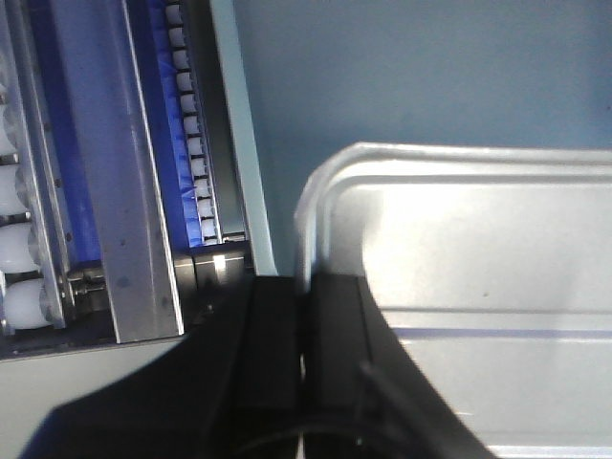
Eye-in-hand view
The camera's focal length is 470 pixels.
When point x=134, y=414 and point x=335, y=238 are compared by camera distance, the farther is point x=335, y=238.
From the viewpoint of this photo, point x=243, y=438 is 7.4 centimetres away.
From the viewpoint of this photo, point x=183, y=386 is 7.1 centimetres away.
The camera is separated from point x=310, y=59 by 27.6 centimetres.
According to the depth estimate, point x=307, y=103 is 27.8 centimetres from the camera.
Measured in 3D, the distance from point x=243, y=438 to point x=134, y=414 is 2.0 centimetres.
